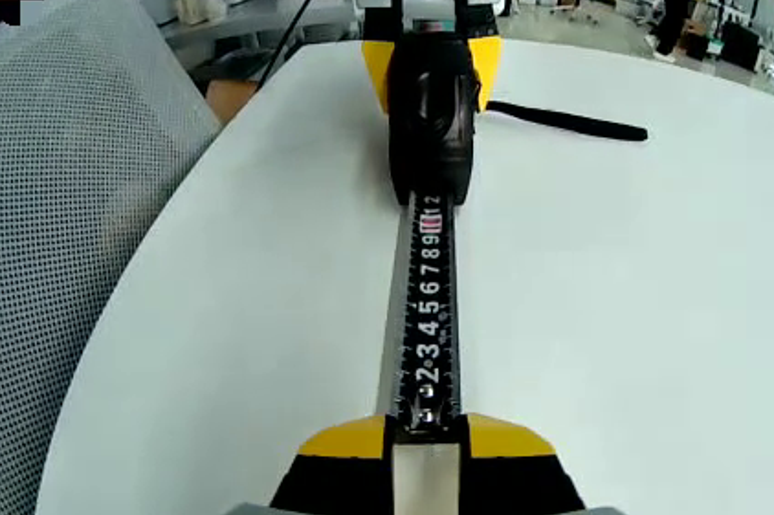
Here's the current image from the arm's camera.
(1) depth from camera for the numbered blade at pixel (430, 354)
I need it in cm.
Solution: 14.1 centimeters
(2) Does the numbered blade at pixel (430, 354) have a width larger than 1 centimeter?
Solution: Yep
